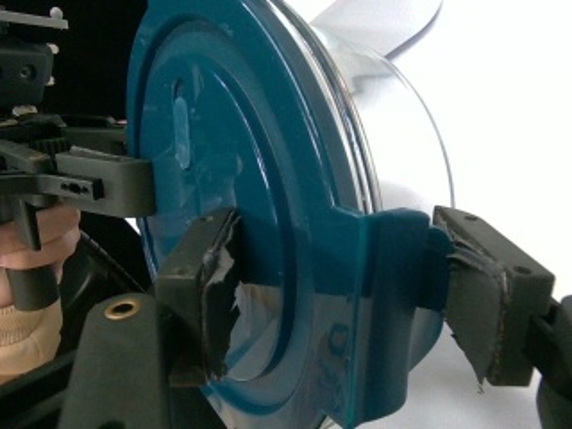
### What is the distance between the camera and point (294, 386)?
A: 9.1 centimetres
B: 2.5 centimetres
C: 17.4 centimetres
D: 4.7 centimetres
A: 9.1 centimetres

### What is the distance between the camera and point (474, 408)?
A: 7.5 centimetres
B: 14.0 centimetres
B: 14.0 centimetres

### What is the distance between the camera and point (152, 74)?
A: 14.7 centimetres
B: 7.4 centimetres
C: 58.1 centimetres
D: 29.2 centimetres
A: 14.7 centimetres

